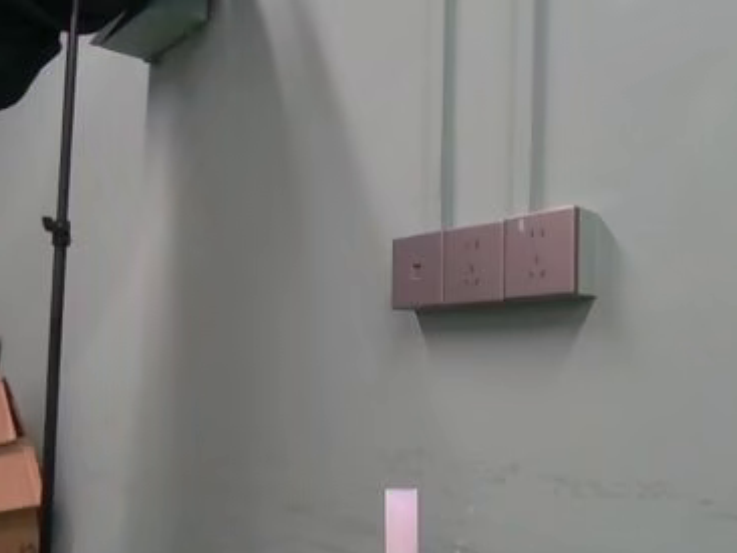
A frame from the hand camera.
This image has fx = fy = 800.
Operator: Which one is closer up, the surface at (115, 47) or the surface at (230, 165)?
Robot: The surface at (230, 165)
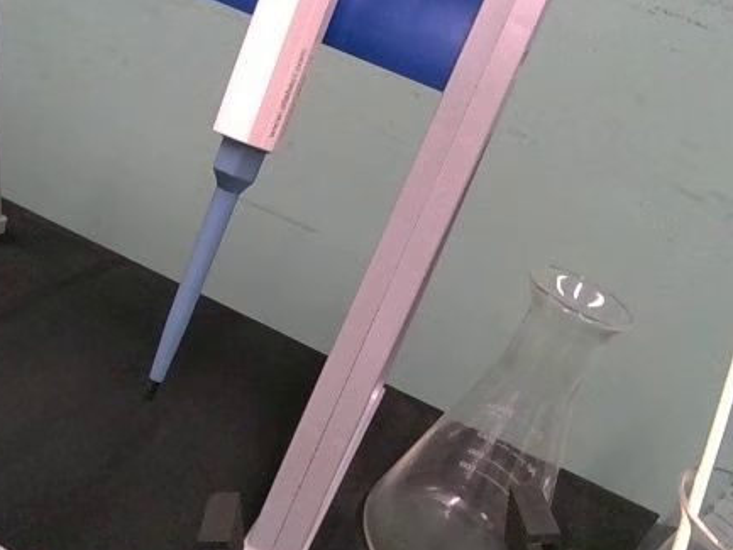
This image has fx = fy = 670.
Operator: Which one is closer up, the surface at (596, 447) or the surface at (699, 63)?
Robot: The surface at (699, 63)
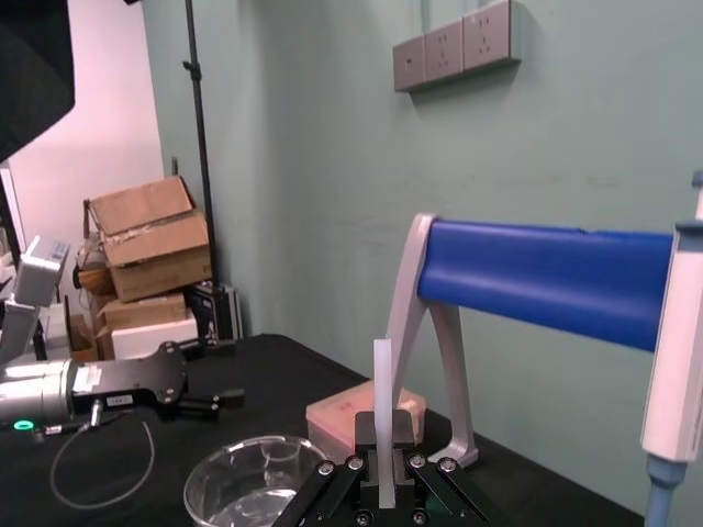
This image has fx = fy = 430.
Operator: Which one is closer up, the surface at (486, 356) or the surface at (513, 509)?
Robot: The surface at (513, 509)
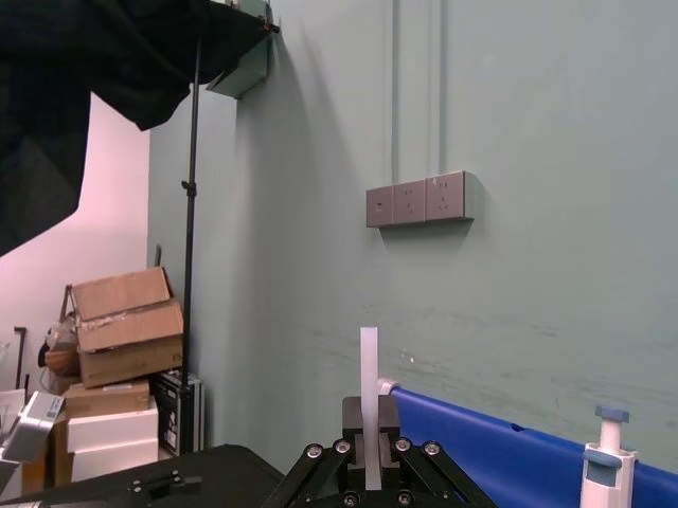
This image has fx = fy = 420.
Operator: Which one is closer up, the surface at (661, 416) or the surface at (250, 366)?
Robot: The surface at (661, 416)
